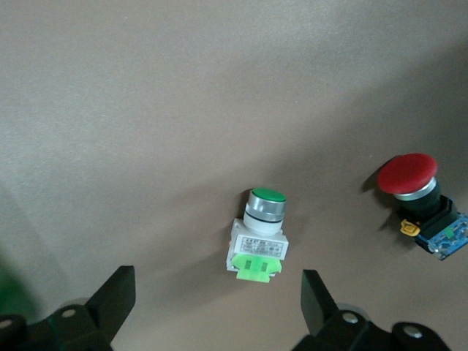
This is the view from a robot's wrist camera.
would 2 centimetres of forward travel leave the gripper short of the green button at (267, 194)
Yes

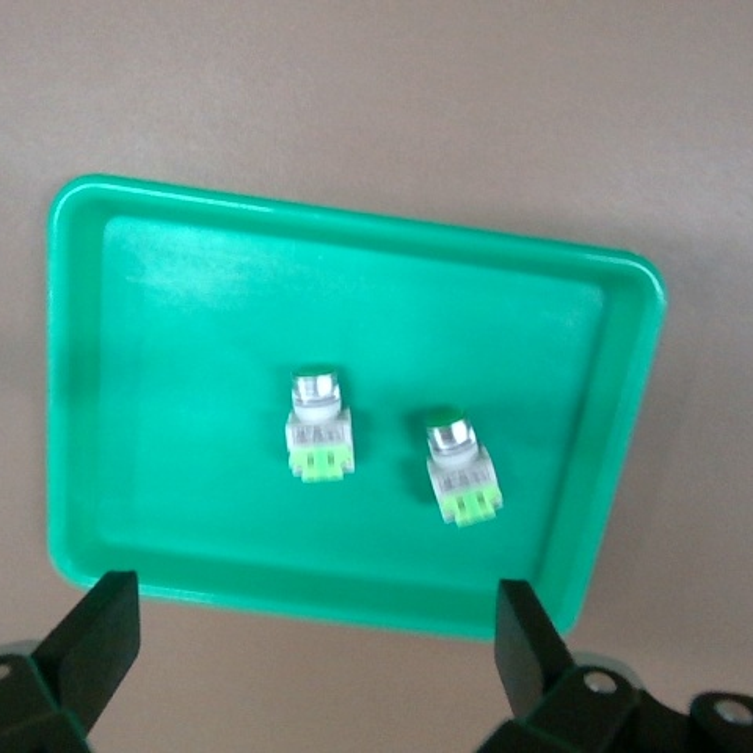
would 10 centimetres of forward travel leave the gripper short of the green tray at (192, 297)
Yes

